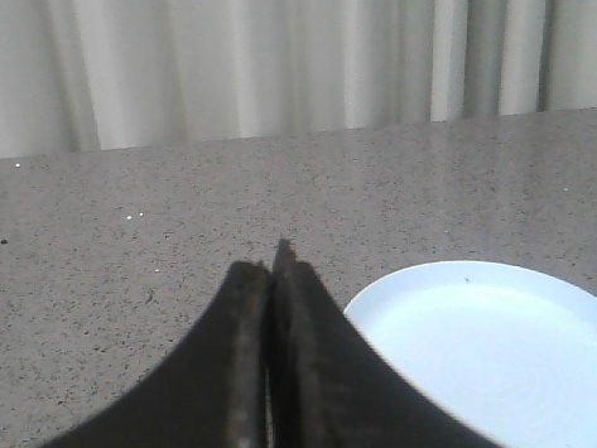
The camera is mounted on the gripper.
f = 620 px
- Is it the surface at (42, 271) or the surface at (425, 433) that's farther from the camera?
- The surface at (42, 271)
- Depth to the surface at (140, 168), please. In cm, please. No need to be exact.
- 70 cm
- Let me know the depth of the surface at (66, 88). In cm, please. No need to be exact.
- 74 cm
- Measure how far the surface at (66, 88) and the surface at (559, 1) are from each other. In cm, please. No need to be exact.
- 60 cm
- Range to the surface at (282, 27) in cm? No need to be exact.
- 71 cm
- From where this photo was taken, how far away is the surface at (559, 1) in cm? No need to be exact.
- 73 cm
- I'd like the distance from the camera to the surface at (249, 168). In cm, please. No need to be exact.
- 68 cm
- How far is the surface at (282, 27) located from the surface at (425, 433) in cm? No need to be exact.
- 69 cm
